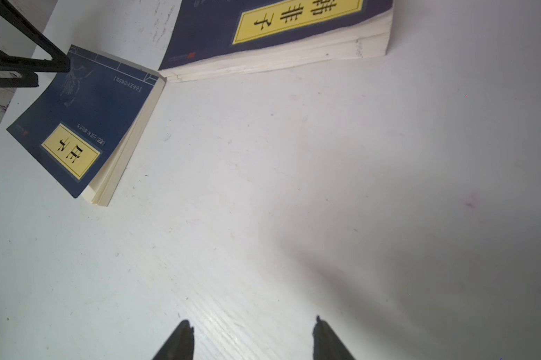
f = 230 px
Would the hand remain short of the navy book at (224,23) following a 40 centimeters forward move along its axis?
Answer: no
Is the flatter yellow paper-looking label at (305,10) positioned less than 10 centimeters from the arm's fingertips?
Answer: no
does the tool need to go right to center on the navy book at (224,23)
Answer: no
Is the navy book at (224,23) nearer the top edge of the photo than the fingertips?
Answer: yes
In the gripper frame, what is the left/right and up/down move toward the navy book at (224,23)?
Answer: 2.0 centimeters left and 12.5 centimeters up
